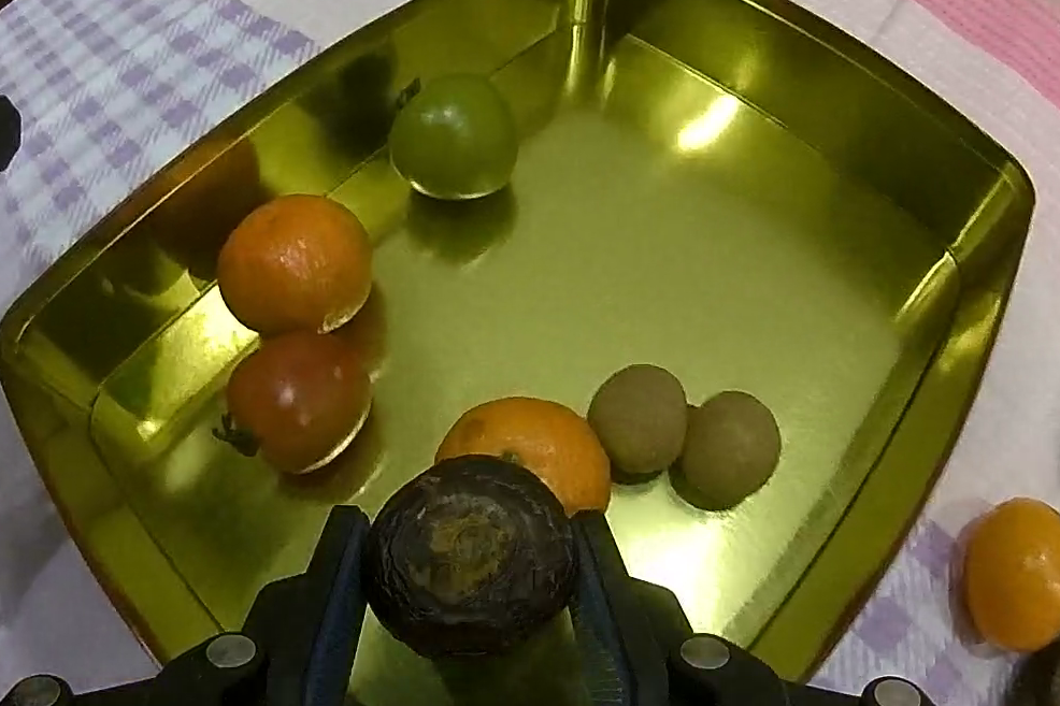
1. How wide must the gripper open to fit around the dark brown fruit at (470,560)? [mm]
Approximately 37 mm
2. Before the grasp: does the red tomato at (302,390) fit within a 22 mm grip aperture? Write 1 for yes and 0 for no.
0
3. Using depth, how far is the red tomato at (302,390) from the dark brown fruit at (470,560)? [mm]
Approximately 62 mm
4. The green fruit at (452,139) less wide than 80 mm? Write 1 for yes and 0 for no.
1
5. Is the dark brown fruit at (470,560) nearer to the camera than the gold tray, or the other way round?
The dark brown fruit
